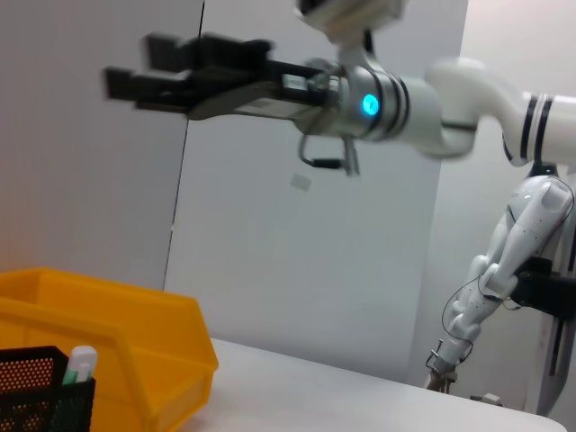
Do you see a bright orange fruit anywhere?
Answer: no
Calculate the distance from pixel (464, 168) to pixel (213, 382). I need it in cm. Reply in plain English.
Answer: Just about 200.9 cm.
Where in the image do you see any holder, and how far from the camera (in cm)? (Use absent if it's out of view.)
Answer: (40, 391), 30.7 cm
